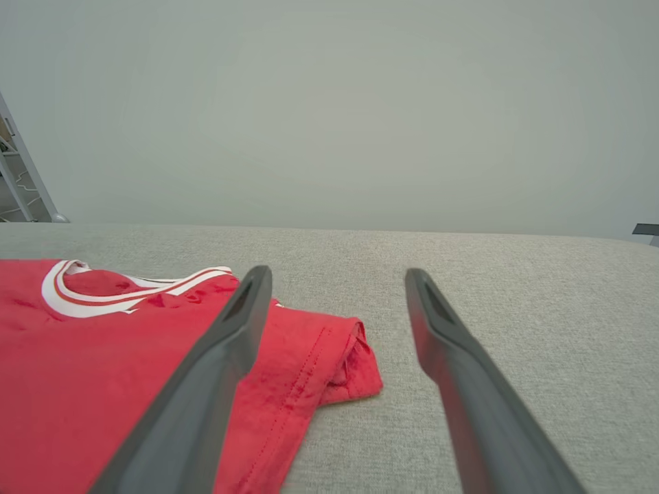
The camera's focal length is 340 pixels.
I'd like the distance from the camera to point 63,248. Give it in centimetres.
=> Close to 36.9 cm.
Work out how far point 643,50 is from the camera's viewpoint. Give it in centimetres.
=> Close to 41.5 cm.
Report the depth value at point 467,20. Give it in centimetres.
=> Close to 43.3 cm.
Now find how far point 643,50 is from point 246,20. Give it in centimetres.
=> Just about 53.0 cm.
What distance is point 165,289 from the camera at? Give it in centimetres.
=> 26.9 cm from the camera.
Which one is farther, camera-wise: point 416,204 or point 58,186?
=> Point 58,186, by depth.
